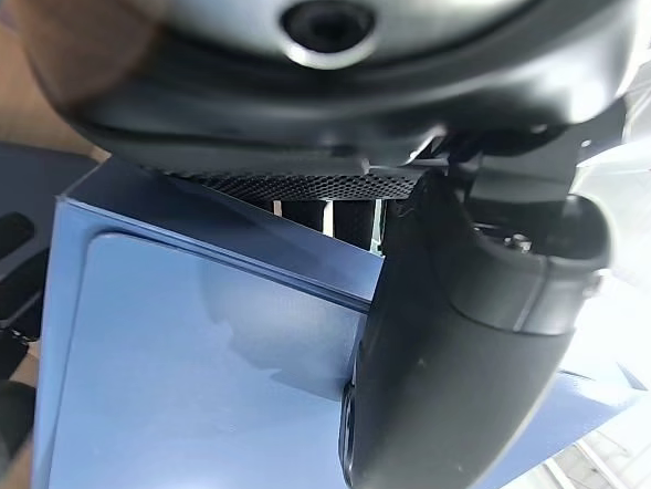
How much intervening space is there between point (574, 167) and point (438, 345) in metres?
0.042

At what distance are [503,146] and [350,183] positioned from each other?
0.152 ft

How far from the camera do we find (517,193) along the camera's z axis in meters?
0.061

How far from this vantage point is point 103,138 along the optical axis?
64 millimetres

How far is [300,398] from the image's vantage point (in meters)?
0.123

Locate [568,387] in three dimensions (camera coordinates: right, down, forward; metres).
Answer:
(0.101, 0.060, 0.135)

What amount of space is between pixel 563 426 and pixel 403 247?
151 mm

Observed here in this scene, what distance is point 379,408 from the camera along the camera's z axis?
8.5 centimetres

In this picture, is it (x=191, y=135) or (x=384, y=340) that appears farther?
(x=384, y=340)

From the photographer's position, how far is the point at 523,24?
0.144 feet

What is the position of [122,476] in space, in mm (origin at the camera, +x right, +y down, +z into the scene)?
(-94, 107, 152)

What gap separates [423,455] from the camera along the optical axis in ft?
0.278

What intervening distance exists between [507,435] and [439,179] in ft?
0.209

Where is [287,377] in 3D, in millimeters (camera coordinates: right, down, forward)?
(-13, 47, 117)

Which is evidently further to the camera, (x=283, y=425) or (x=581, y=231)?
(x=283, y=425)

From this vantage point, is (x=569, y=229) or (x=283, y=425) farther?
(x=283, y=425)

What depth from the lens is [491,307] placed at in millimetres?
60

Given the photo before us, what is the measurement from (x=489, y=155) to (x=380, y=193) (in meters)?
0.044

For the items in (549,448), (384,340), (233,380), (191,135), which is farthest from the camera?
(549,448)

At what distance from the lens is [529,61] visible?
47 mm

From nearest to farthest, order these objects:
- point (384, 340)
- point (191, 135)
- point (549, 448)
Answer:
1. point (191, 135)
2. point (384, 340)
3. point (549, 448)

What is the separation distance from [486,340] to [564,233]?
0.080ft

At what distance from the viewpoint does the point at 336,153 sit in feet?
0.210
